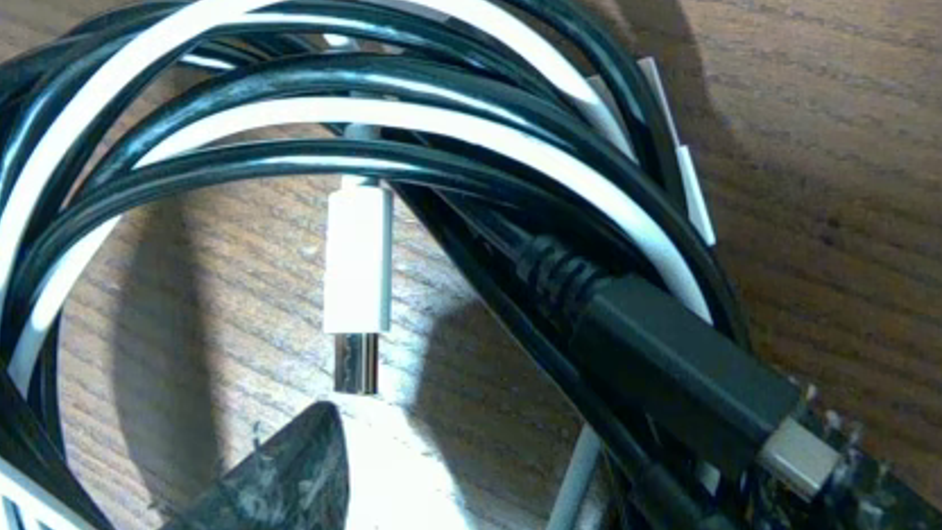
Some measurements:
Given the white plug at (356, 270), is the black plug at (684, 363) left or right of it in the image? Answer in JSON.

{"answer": "right"}

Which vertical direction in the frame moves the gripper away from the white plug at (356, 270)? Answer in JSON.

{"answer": "down"}

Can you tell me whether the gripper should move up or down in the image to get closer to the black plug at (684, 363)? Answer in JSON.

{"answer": "up"}

